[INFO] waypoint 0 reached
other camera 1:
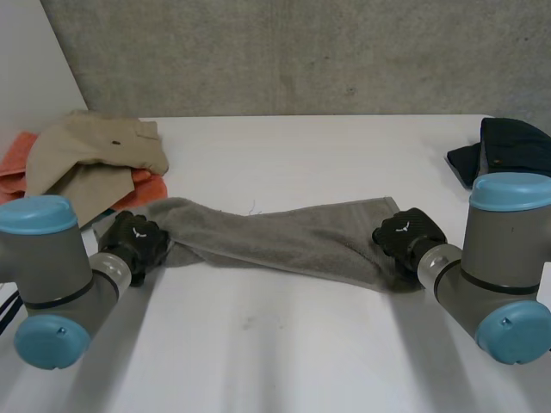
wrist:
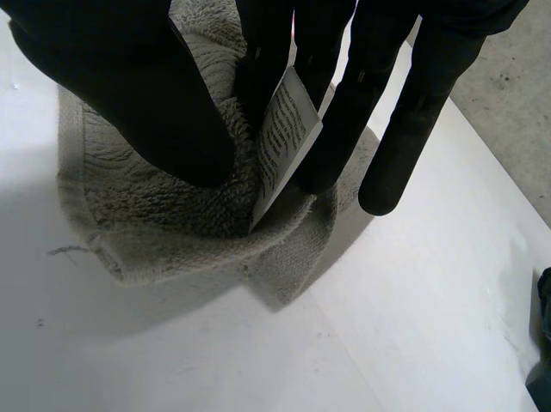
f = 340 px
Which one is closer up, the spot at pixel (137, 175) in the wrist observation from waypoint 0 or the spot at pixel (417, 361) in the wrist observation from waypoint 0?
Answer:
That would be the spot at pixel (137, 175) in the wrist observation from waypoint 0.
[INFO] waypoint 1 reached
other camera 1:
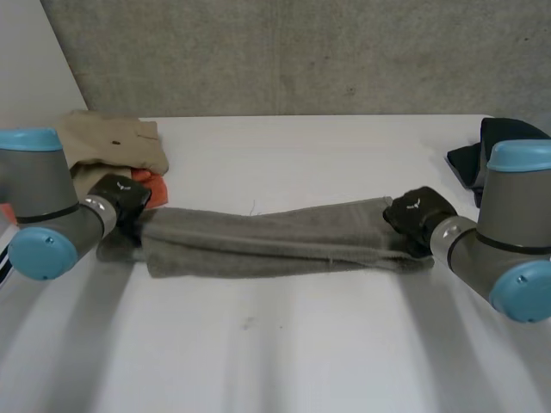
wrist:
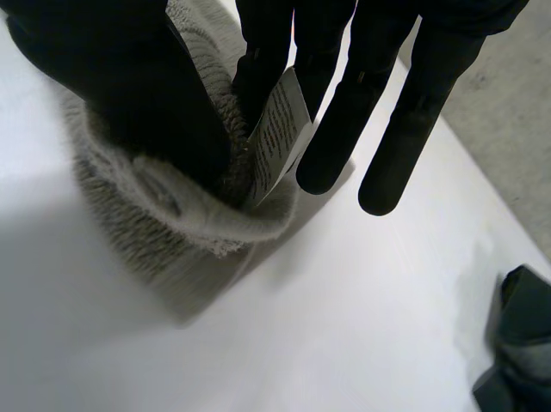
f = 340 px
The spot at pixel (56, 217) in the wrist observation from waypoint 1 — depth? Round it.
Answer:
About 0.13 m from the camera.
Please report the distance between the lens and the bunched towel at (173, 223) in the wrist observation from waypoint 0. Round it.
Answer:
Maybe 0.13 m.
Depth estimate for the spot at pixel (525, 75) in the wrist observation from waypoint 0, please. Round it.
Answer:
0.52 m, roughly.
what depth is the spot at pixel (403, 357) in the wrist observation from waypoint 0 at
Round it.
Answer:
0.18 m.
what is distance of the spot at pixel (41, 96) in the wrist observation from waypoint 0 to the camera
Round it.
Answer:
Looks like 0.13 m.
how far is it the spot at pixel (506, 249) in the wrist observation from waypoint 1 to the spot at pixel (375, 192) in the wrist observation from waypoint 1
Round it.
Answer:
The distance is about 0.40 m.
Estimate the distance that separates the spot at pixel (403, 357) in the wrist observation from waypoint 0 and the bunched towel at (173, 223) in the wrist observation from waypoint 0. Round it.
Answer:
Roughly 0.14 m in a straight line.
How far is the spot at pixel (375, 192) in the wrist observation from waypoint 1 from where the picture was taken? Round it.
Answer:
Somewhere near 0.12 m.
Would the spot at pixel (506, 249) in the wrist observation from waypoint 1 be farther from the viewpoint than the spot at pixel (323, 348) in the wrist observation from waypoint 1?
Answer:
Yes.
